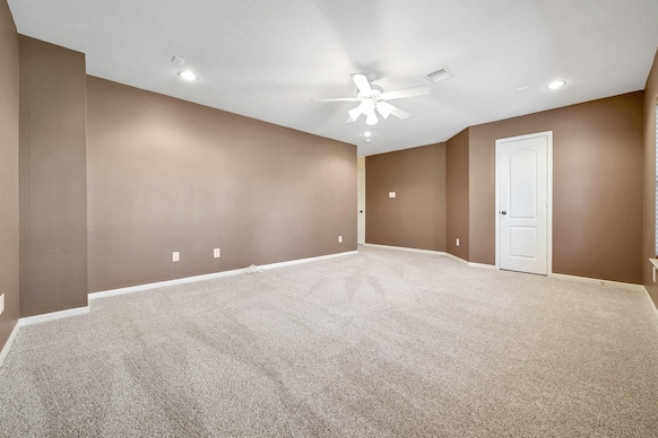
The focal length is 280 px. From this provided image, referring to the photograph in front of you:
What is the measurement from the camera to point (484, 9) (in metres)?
2.09

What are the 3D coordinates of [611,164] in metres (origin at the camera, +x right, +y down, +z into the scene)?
(3.75, -0.73, 3.60)

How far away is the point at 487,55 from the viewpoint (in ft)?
8.84

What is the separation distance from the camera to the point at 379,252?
6665 mm

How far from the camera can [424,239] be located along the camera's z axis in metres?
6.59

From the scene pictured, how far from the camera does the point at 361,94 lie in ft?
10.1

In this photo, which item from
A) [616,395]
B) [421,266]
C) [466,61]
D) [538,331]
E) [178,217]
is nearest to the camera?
[616,395]

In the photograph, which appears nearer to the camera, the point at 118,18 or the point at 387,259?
the point at 118,18

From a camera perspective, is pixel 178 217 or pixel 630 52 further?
pixel 178 217

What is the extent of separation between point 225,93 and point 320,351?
3345mm

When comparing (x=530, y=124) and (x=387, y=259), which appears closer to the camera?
(x=530, y=124)

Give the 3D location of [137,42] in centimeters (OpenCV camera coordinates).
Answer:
(-175, -162, 264)

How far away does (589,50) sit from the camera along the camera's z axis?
2.57 meters

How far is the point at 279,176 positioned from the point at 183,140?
5.31ft

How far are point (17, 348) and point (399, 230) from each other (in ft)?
21.0

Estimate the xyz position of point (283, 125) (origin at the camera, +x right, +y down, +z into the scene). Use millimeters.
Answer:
(-819, -1683, 5111)

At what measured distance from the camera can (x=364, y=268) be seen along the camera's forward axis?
493 cm

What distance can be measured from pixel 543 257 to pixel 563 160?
1.47 meters

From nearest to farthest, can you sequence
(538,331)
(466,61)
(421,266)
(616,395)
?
(616,395) < (538,331) < (466,61) < (421,266)

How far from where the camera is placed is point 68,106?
2770mm

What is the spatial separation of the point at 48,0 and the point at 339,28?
2.17 m

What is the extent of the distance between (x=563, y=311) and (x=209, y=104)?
5.03m

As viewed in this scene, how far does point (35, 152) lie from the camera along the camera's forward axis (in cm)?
262
